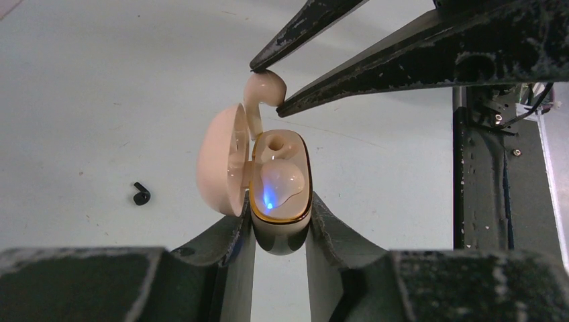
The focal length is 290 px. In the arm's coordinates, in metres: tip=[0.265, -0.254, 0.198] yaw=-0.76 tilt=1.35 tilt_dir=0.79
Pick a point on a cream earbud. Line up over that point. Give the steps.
Cream earbud: pixel (281, 174)
Where the gripper would land: (283, 198)
Error right in the picture ≈ -0.004 m
Error up in the picture ≈ -0.009 m (measured in the arm's xy plane; from this camera angle, the point appears above the landing spot)
Picture right, in the arm's axes = (cos(yaw), sin(yaw)) = (cos(-0.76), sin(-0.76)) = (0.725, -0.689)
Picture up, in the arm's axes = (-sin(yaw), cos(yaw)) = (0.689, 0.725)
Move = error right * picture right + error up * picture up = -0.004 * (0.725, -0.689) + (-0.009) * (0.689, 0.725) = (-0.009, -0.004) m
Goal = tip + move = (0.265, -0.254) + (-0.009, -0.004) = (0.256, -0.258) m
Length of the move = sqrt((-0.009)^2 + (-0.004)^2) = 0.010 m
Lined up to begin with (within 0.02 m)? 0.010 < 0.02, so yes
